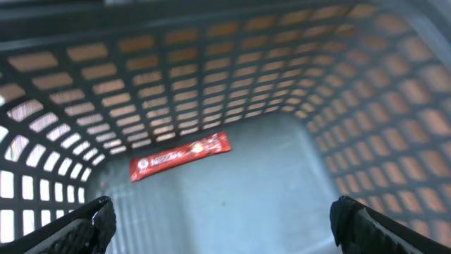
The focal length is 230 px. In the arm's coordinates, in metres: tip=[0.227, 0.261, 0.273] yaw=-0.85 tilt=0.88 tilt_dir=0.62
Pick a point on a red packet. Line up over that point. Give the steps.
Red packet: pixel (213, 144)
Spot straight below the gripper: (203, 223)
Error right in the picture ~ 0.010 m
Error up in the picture ~ 0.115 m
Picture right, in the arm's axes = (cos(yaw), sin(yaw)) = (cos(-0.85), sin(-0.85)) = (0.660, -0.751)
Picture up, in the arm's axes = (-sin(yaw), cos(yaw)) = (0.751, 0.660)
Move = error right * picture right + error up * picture up = 0.010 * (0.660, -0.751) + 0.115 * (0.751, 0.660) = (0.093, 0.068) m
New position = tip + move = (0.227, 0.261) + (0.093, 0.068) = (0.320, 0.329) m
Length of the move = sqrt(0.093**2 + 0.068**2) = 0.115 m
Lined up before moving (within 0.02 m)? 0.115 >= 0.02, so no
